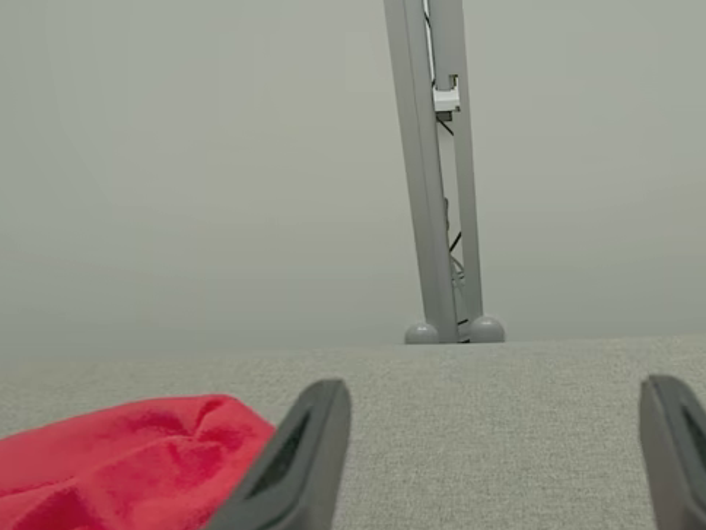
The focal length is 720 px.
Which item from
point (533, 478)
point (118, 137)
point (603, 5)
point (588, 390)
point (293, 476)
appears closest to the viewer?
point (293, 476)

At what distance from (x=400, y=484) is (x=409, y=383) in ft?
0.340

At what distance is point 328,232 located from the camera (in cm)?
78.5

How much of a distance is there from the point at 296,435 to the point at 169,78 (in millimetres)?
718

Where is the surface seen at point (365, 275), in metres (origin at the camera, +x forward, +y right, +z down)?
(0.794, 0.013, 0.012)

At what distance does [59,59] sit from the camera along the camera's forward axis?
0.782 metres

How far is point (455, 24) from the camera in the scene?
2.263 feet

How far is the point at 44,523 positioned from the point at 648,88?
0.632m

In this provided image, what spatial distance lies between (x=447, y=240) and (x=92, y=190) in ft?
1.229

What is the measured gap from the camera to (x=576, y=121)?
2.274 ft

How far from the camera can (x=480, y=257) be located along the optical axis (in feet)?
2.515

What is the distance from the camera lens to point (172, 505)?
0.665 feet

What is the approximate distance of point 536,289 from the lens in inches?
30.14

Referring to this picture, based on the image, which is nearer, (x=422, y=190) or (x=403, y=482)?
(x=403, y=482)

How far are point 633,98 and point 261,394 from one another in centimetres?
45.8

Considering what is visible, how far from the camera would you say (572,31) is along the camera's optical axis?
0.666 metres

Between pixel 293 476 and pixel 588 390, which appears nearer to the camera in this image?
pixel 293 476

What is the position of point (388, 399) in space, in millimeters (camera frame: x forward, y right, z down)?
(427, 20, 80)

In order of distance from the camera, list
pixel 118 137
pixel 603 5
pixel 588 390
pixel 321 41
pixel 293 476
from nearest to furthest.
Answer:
1. pixel 293 476
2. pixel 588 390
3. pixel 603 5
4. pixel 321 41
5. pixel 118 137

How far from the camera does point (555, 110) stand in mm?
694

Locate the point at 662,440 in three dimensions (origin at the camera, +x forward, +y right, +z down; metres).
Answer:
(0.089, 0.041, 0.023)

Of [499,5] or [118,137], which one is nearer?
[499,5]

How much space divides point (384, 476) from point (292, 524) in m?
0.283
